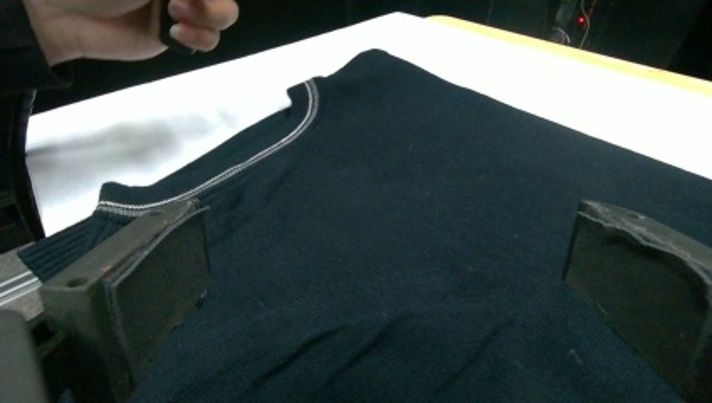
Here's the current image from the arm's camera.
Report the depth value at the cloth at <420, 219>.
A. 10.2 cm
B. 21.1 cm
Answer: B
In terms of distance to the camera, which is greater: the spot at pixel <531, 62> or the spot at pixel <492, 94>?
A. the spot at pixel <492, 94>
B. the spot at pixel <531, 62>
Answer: B
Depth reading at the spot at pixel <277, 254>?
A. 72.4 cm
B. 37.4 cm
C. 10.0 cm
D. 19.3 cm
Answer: D
